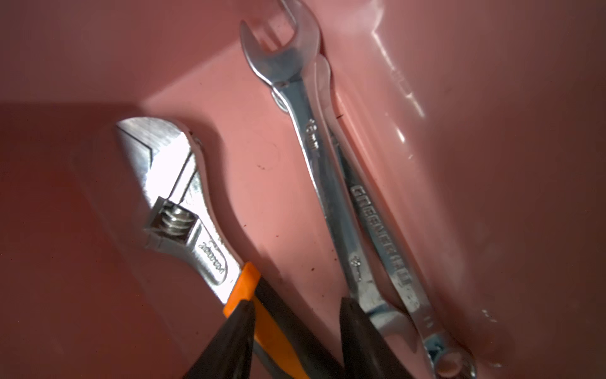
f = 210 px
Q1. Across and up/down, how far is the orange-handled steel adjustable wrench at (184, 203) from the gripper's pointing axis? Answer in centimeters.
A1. Move 5.4 centimeters left and 3.8 centimeters up.

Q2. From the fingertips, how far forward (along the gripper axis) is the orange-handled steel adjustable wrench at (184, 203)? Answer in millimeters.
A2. Approx. 23 millimeters.

